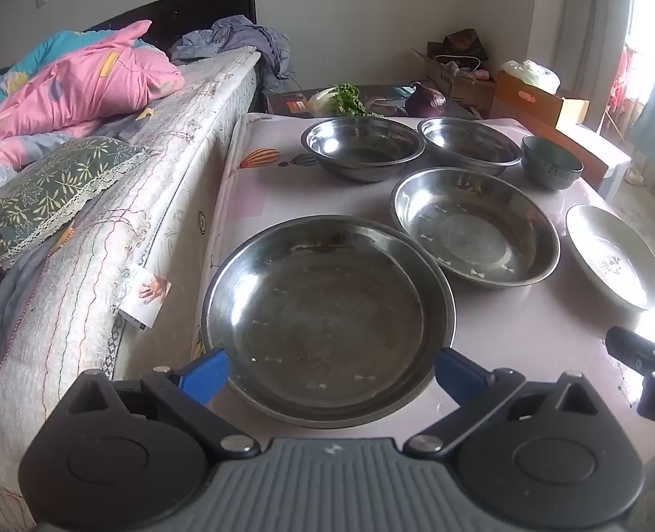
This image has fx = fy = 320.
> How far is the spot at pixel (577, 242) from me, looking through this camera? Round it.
I'd estimate 0.31 meters.
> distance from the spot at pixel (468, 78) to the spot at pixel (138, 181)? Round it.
~1.65 meters
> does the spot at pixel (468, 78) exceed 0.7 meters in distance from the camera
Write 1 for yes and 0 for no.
1
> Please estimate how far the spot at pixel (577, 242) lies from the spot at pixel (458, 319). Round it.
Estimated: 0.22 meters.
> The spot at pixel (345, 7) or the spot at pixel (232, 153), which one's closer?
The spot at pixel (232, 153) is closer.
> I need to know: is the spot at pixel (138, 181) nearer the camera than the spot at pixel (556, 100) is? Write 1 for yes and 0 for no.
1
